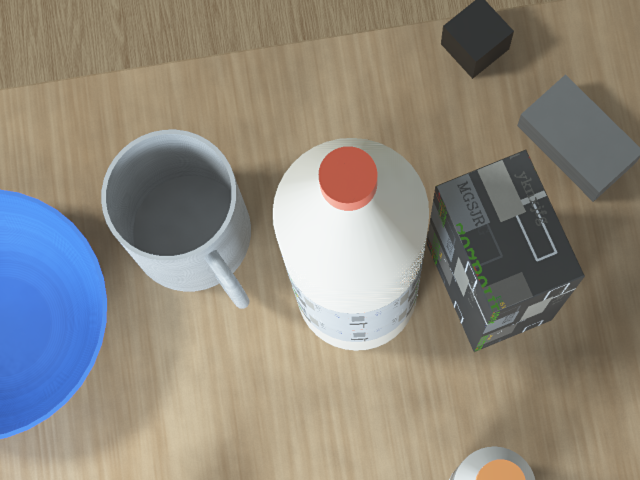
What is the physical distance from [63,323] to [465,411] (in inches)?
11.72

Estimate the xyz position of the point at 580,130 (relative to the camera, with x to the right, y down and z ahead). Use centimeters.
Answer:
(18.9, -7.9, 97.6)

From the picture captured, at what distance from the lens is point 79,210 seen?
100.7 centimetres

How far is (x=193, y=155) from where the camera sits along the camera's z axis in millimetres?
951

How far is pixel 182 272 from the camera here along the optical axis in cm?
92.4

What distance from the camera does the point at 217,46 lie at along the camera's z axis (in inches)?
72.66

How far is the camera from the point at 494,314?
819mm

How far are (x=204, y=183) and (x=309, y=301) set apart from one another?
200 millimetres

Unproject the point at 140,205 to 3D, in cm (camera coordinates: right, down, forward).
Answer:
(-13.3, -2.6, 100.2)

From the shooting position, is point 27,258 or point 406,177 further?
point 27,258

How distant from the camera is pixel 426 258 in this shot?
0.988 m

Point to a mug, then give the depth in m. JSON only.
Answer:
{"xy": [179, 212], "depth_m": 1.000}

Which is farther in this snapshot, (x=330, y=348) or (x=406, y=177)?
(x=330, y=348)

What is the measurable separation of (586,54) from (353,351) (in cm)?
28.6

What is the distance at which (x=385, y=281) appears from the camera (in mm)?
749

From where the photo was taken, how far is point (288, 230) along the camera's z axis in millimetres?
744

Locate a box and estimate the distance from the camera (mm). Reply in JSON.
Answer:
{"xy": [501, 250], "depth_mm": 822}

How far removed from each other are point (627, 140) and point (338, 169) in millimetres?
362
